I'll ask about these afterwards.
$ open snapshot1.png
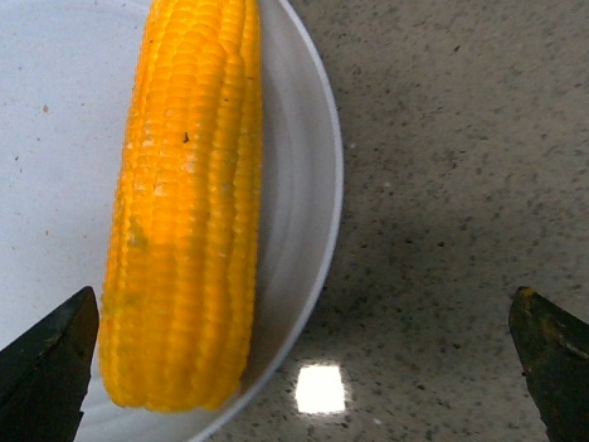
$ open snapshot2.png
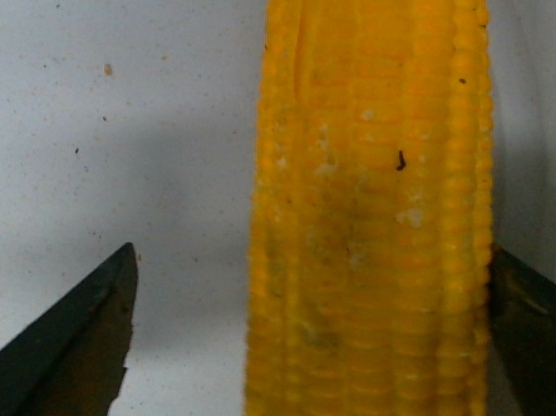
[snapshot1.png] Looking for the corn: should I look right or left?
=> left
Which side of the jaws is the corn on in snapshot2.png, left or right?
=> right
